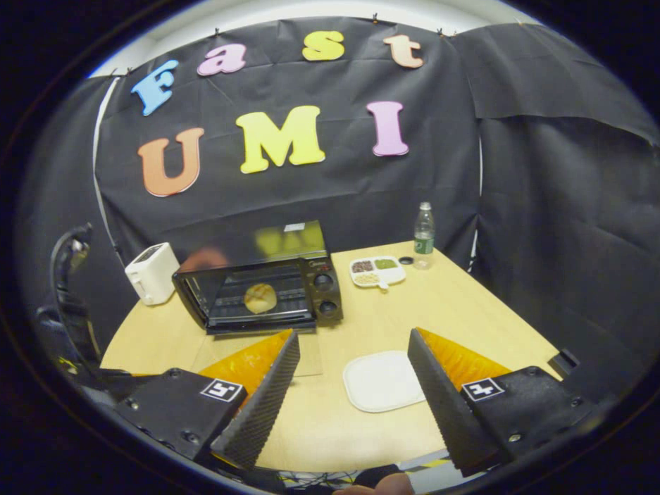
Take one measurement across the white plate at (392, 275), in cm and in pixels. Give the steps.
Actual size: about 15.4 cm
Opposite edges: (351, 276), (403, 270)
Size in the image = sqrt((403 - 351)^2 + (276 - 270)^2) = 52 px
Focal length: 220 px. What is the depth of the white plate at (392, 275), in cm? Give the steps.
Distance from the camera = focal length * actual size / size in the image = 220 * 15.4 / 52 = 65.2 cm
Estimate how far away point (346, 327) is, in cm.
47.1
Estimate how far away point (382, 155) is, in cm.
88.6
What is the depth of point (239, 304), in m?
0.506
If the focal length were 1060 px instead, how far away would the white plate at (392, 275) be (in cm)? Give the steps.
Distance from the camera = focal length * actual size / size in the image = 1060 * 15.4 / 52 = 313.9 cm
